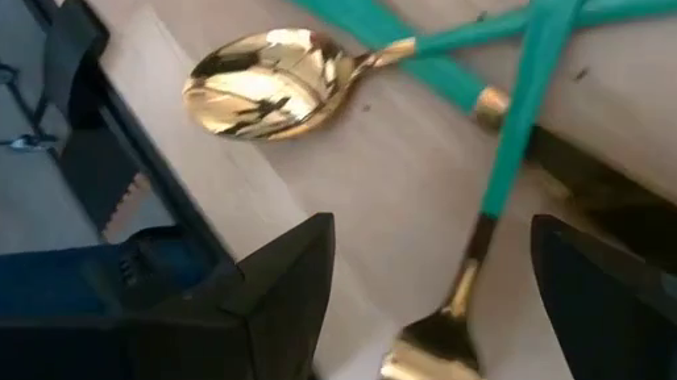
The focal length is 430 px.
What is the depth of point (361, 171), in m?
0.125
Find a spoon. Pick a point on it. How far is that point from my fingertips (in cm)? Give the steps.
Where the fingertips would meet: pixel (435, 227), depth ≈ 10.9 cm
Spoon: pixel (268, 87), depth ≈ 11.8 cm
Ahead = object depth − fingertip depth = 11.8 − 10.9 = 0.9 cm
Right of the fingertips ≈ -4.6 cm
Down from the fingertips ≈ -3.7 cm
Distance = √(ahead² + right² + down²) = √(0.9² + (-4.6)² + (-3.7)²) = 6.0 cm
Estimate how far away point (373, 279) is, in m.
0.130
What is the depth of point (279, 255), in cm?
7.7
